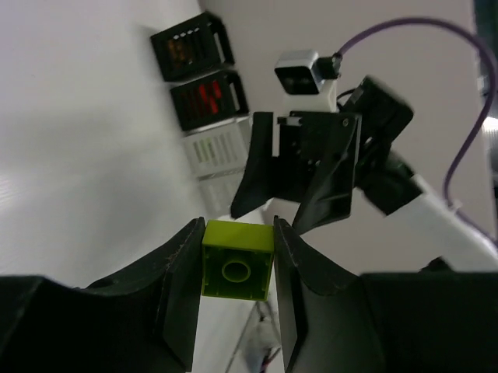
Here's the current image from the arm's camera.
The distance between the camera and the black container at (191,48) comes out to 19 inches.
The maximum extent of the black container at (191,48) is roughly 5 inches.
